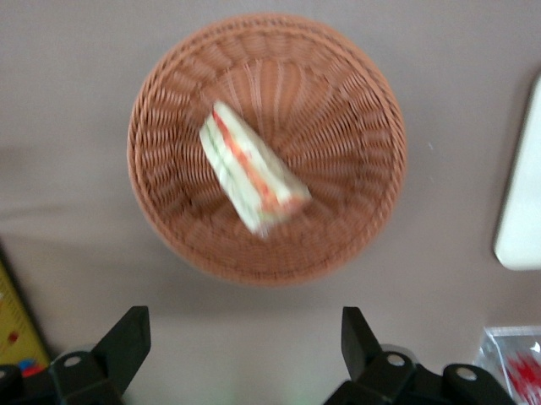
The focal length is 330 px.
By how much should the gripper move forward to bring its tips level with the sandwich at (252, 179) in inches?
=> 5.7
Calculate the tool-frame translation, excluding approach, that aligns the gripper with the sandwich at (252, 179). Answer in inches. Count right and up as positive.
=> (-0.2, 2.1)
